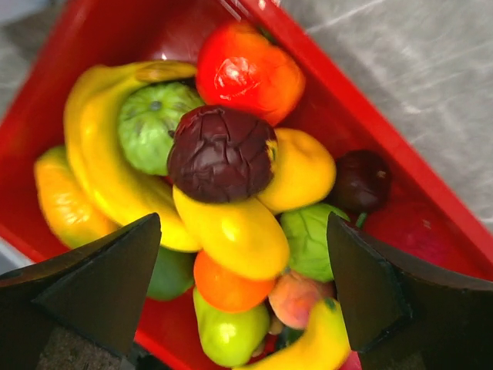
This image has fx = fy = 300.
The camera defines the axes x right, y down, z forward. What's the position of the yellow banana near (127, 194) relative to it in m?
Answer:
(-0.100, 0.009, 0.242)
